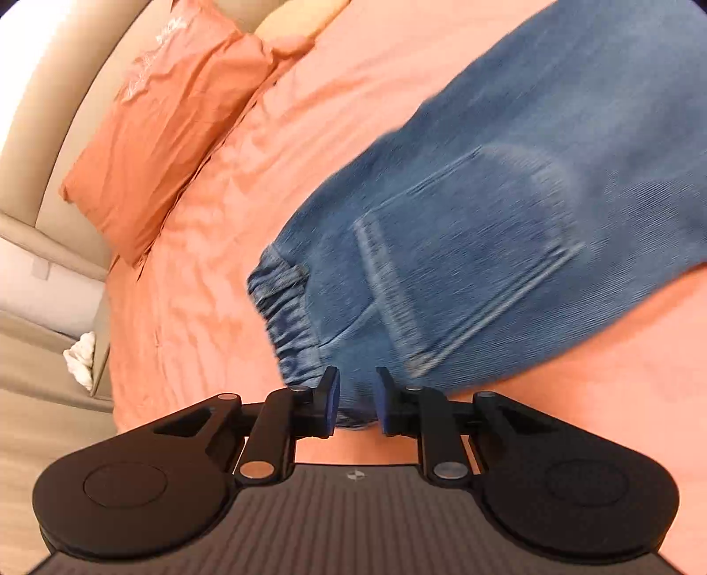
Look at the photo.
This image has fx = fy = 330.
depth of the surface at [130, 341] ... 630 millimeters
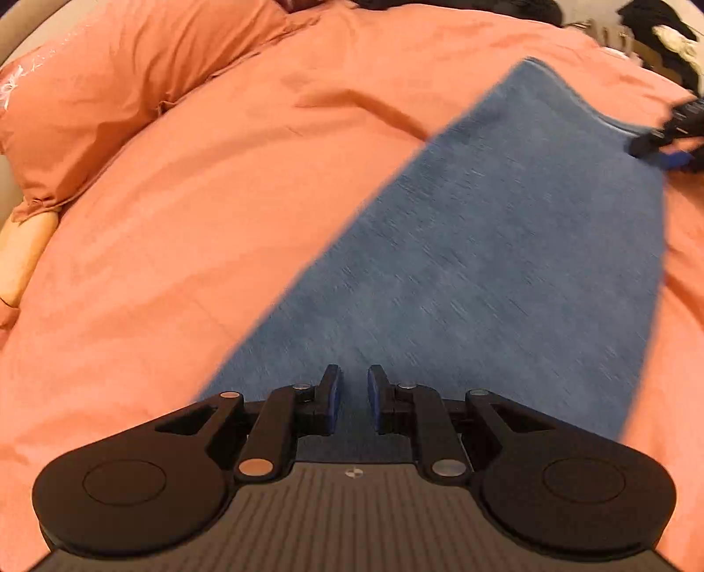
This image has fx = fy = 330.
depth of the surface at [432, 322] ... 152 millimeters
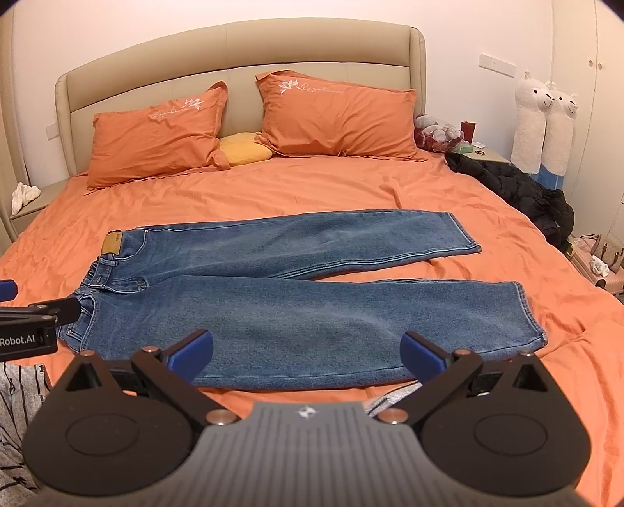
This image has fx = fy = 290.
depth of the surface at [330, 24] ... 971 millimeters
